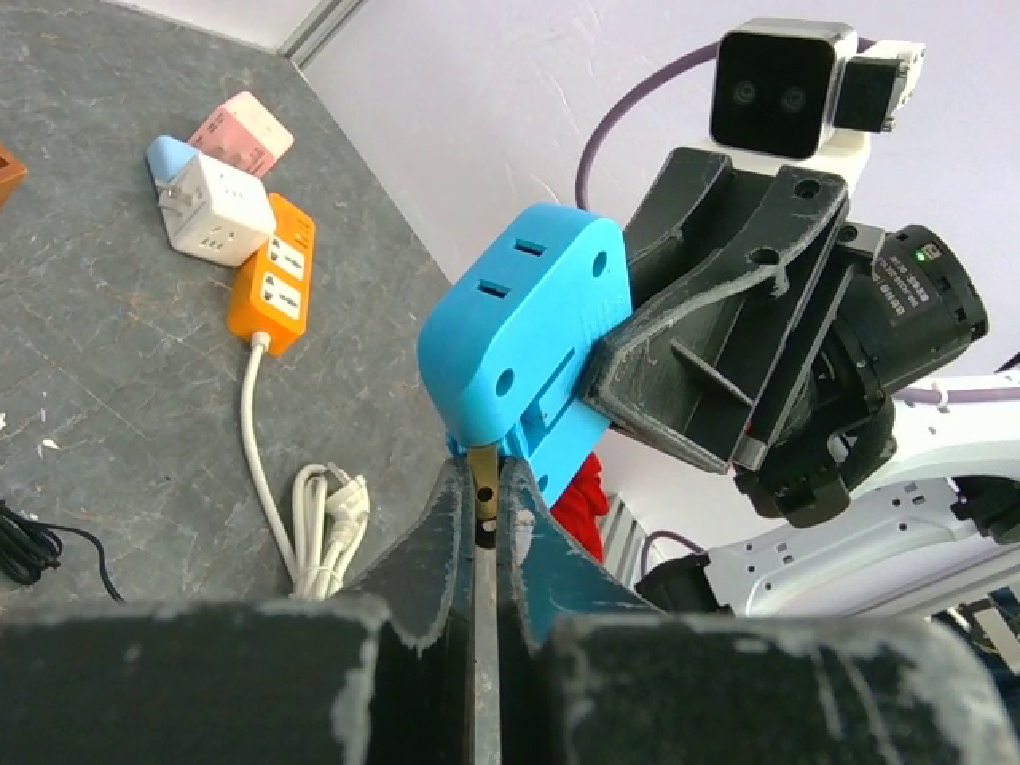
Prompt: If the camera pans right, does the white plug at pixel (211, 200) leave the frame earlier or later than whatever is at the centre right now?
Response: earlier

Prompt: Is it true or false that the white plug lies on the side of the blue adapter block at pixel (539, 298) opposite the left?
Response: false

